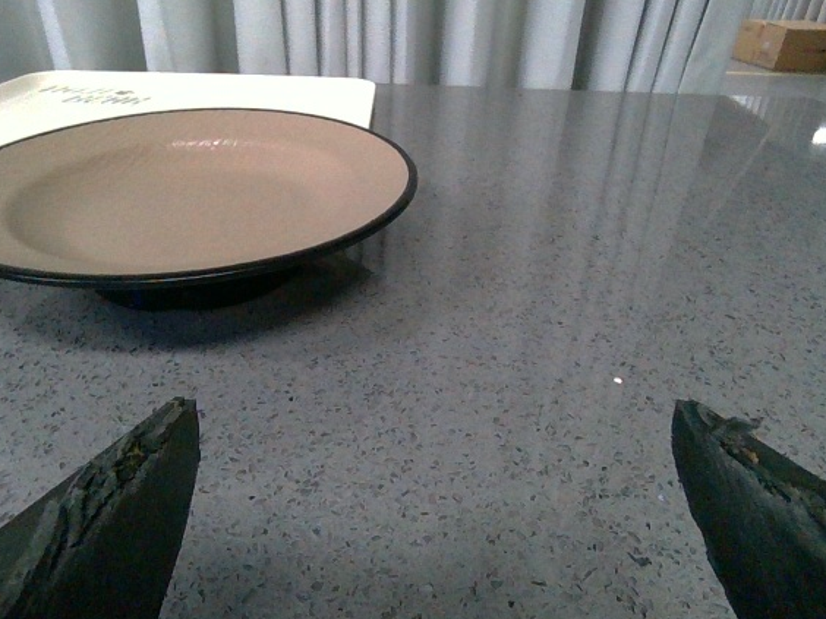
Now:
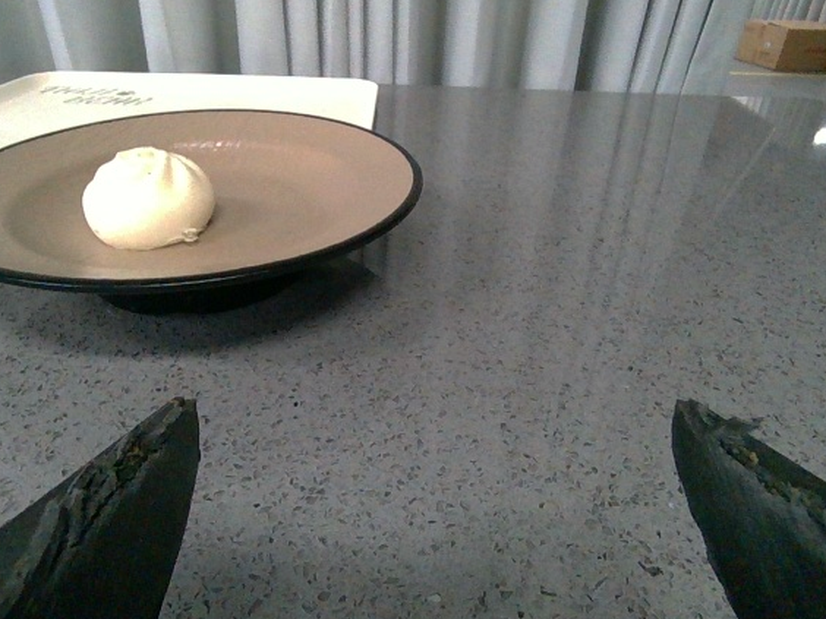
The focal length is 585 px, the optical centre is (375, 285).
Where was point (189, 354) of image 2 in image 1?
[186, 350]
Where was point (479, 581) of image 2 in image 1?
[470, 571]
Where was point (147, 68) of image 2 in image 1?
[145, 67]
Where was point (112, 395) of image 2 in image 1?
[109, 390]
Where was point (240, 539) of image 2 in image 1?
[235, 530]
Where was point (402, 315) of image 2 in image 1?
[397, 311]
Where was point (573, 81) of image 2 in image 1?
[570, 80]
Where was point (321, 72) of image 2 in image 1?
[319, 71]
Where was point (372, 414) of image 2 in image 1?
[367, 409]
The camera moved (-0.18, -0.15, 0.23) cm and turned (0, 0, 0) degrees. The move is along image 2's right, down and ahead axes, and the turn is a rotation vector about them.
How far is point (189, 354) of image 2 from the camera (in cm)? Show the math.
Same point in image 1: (186, 350)
Lens distortion: small
Without the rotation = (186, 350) rotated by (0, 0, 0) degrees = (186, 350)
Shift in y = 350 - 354 = -4 px, too small to triangulate
Estimated depth ≈ 23.5 cm
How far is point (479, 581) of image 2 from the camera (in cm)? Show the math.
Same point in image 1: (470, 571)
Lens distortion: small
Without the rotation = (470, 571) rotated by (0, 0, 0) degrees = (470, 571)
Shift in y = 571 - 581 = -10 px
Pixels from centre = 571 - 285 = 286 px
Depth = (focal length * move down - pixels from centre * move ahead) / shift = (585 * (-0.15) - 286 * 0.23) / (-10) = (-87.75 - 65.78) / (-10) = -153.53 / (-10) = 15.4 cm
